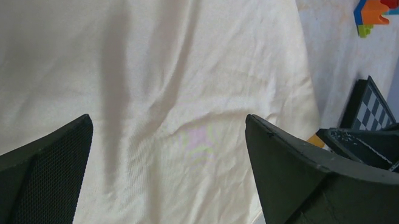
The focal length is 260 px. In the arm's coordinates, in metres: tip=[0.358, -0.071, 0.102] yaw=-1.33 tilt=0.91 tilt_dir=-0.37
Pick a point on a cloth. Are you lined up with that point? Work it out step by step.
Cloth: pixel (120, 51)
Where the gripper would land, going straight down: (107, 96)
Offset right in the picture ≈ 0.012 m
Offset up in the picture ≈ 0.037 m
Picture right, in the arm's axes = (cos(yaw), sin(yaw)) = (cos(-1.33), sin(-1.33)) = (0.238, -0.971)
Picture up, in the arm's axes = (-sin(yaw), cos(yaw)) = (0.971, 0.238)
Move = offset right * picture right + offset up * picture up = 0.012 * (0.238, -0.971) + 0.037 * (0.971, 0.238) = (0.039, -0.003) m
New position = tip + move = (0.358, -0.071) + (0.039, -0.003) = (0.397, -0.074) m
Length of the move = sqrt(0.039^2 + (-0.003)^2) = 0.039 m
Lined up (within 0.02 m)? 0.039 >= 0.02, so no
